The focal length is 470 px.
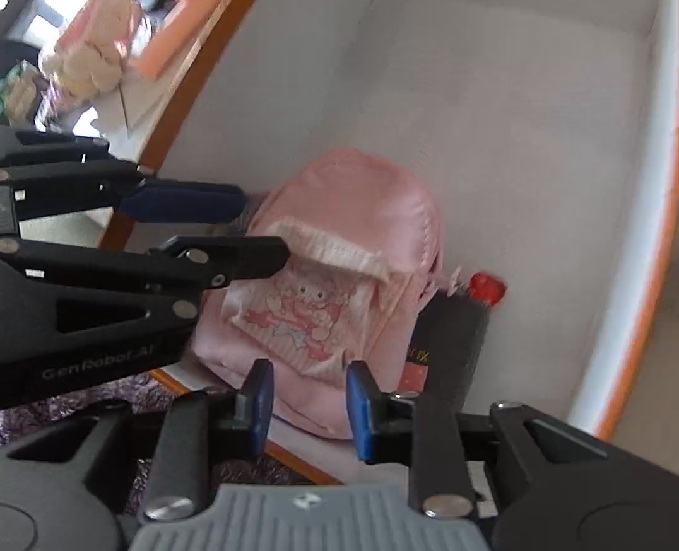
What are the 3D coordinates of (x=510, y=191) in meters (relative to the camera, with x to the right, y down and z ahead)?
(0.099, -0.048, 0.260)

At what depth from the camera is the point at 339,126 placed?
0.312 meters

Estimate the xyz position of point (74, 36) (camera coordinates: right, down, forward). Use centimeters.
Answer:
(-25.2, -23.0, 36.2)

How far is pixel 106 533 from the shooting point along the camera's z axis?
47 millimetres

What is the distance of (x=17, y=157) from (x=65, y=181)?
2.0 cm

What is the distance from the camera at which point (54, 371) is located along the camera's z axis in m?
0.083

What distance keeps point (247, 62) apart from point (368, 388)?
0.667 ft

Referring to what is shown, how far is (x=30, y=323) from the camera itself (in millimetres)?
84

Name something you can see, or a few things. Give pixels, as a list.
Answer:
- bottle (451,333)

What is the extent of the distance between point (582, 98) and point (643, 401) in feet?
0.598

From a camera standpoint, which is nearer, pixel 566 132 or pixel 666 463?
pixel 666 463

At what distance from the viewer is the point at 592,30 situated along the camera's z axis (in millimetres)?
257

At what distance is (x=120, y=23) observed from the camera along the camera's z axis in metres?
0.380

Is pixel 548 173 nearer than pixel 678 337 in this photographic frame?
No

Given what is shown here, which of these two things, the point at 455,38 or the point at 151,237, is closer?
the point at 151,237

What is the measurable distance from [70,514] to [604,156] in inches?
11.41

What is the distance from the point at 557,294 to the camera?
0.780 feet

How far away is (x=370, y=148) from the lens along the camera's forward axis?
0.300 metres
